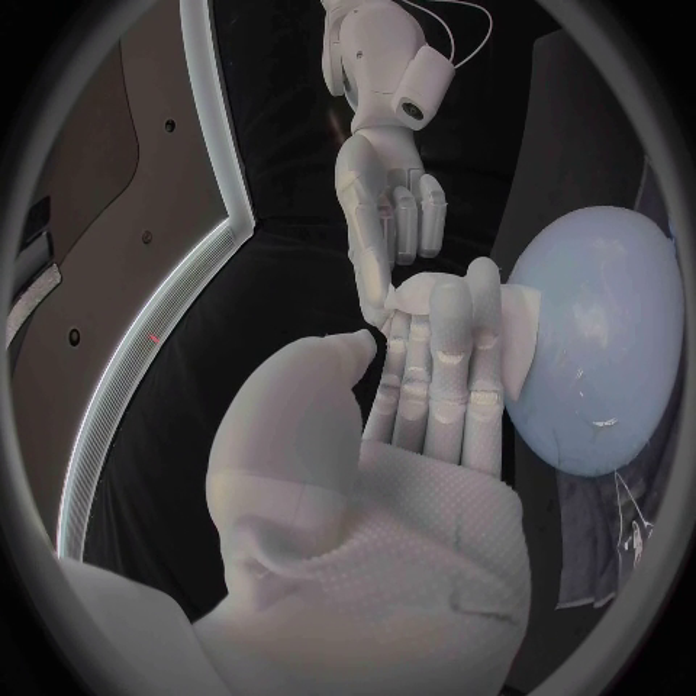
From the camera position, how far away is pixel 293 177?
1041 mm

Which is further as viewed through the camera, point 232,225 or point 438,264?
point 232,225

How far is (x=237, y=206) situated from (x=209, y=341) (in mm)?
883

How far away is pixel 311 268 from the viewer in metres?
1.056

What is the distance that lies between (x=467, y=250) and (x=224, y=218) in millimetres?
1567

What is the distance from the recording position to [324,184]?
1.006 meters

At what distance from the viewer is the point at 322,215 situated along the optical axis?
1142mm

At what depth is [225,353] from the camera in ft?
2.729

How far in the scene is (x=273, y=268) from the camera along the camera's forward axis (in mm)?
1101

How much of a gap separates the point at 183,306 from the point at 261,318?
0.660 m

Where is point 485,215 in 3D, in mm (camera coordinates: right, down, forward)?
(647, -516, 730)

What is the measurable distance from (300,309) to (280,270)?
32.5 cm

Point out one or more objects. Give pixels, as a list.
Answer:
- mask [518,308]
- balloon [598,350]

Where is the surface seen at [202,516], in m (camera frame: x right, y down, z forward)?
(-0.535, 0.486, 0.491)

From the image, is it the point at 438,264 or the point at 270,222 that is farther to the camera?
the point at 270,222

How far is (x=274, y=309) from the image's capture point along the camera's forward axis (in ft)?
3.069

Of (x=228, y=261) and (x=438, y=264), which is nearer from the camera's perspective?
(x=438, y=264)

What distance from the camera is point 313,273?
3.390ft
